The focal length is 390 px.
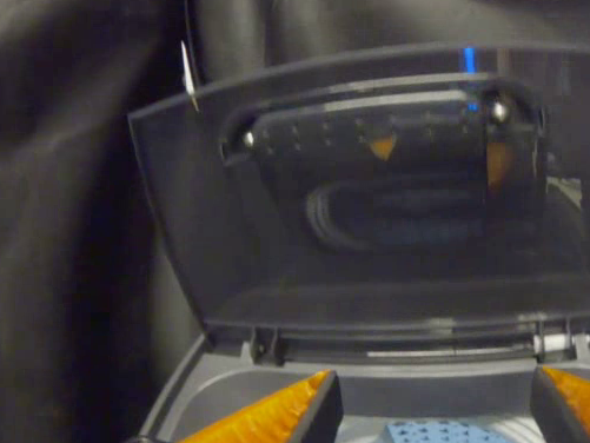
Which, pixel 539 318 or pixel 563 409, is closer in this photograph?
pixel 563 409

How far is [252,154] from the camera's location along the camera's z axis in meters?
0.239

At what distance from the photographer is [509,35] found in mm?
338

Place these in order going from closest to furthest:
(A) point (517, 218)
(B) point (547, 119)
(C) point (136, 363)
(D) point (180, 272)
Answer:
(B) point (547, 119) → (A) point (517, 218) → (D) point (180, 272) → (C) point (136, 363)

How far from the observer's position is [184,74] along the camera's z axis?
1.465ft

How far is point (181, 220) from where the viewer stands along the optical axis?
284 millimetres

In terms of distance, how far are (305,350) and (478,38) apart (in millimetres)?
406

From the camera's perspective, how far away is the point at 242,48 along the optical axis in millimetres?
417

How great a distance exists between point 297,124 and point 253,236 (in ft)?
0.307

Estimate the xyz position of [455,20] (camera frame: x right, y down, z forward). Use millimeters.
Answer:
(158, -266, 356)

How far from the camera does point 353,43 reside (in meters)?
0.419

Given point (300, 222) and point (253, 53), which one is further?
point (253, 53)

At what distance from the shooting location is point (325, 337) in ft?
0.892

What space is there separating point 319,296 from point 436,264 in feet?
0.288

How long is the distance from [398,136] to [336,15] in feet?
1.023

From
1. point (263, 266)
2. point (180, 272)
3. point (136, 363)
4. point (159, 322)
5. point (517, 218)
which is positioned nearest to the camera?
point (517, 218)

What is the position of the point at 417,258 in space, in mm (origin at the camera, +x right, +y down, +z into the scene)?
(77, 27, 234)

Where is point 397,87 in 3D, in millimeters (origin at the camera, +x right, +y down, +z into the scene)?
(50, -82, 189)

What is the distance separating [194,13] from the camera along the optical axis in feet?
1.358

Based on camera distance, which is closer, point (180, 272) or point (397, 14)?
point (180, 272)

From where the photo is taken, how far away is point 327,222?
24.3 centimetres

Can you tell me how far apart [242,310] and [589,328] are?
25.9 cm

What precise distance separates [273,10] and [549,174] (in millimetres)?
394
